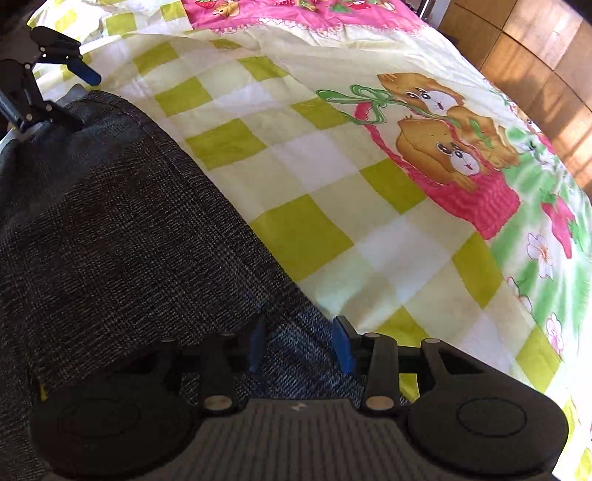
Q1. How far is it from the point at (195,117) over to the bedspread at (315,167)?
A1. ~4.9 inches

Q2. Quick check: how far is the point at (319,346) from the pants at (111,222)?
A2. ~6.2 inches

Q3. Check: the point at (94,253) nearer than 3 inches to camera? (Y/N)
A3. N

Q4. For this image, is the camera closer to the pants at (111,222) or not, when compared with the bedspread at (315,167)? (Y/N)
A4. Y

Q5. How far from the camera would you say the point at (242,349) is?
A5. ~3.5 inches

